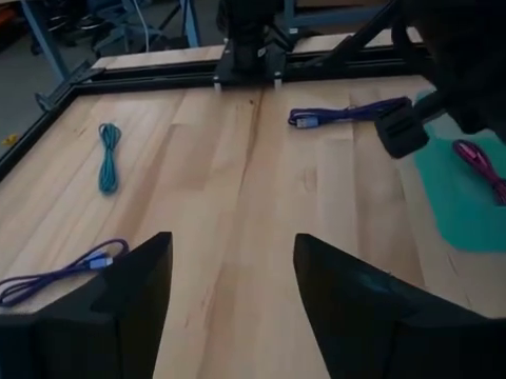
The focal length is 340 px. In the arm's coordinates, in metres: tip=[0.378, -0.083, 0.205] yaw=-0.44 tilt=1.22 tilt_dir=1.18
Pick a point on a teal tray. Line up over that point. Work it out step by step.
Teal tray: pixel (481, 226)
Spot straight below the gripper: below the picture
Offset right in the picture ~ 0.202 m
Offset up in the picture ~ 0.132 m
Picture right, in the arm's axes = (cos(yaw), sin(yaw)) = (cos(-0.44), sin(-0.44)) = (0.905, -0.426)
Picture up, in the arm's axes = (-sin(yaw), cos(yaw)) = (0.426, 0.905)
Move = offset right * picture right + offset up * picture up = 0.202 * (0.905, -0.426) + 0.132 * (0.426, 0.905) = (0.239, 0.033) m
Goal = tip + move = (0.378, -0.083) + (0.239, 0.033) = (0.617, -0.050) m
Length of the move = sqrt(0.239**2 + 0.033**2) = 0.241 m
Lined up already (within 0.02 m)? 0.241 >= 0.02, so no
